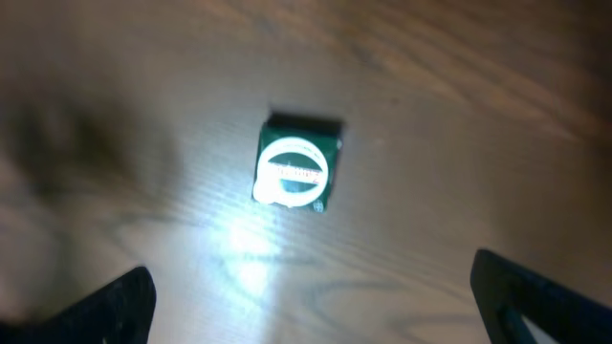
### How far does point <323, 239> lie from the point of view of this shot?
Around 29.3 cm

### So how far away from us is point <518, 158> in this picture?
Around 26.1 cm

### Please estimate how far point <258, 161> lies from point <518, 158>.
Around 21.9 cm

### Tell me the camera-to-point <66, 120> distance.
Around 27.6 cm

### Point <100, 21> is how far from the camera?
Around 25.0 cm

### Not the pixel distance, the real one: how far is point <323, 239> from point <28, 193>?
Around 29.0 cm

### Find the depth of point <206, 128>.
Around 27.0 cm

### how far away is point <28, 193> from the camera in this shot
Around 29.8 cm

